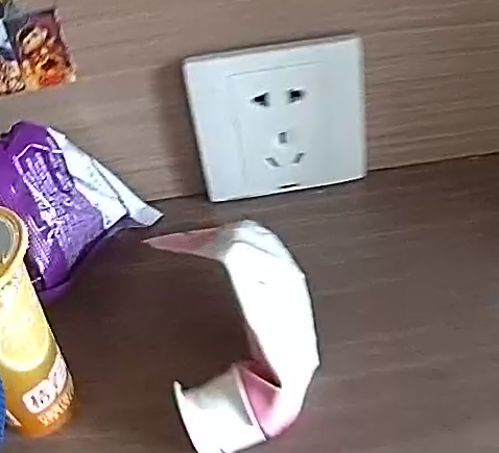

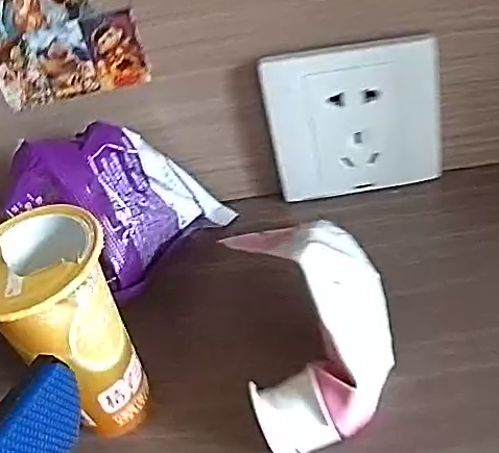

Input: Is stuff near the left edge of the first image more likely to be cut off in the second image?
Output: No.
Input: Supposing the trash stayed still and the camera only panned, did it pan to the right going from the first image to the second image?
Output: No.
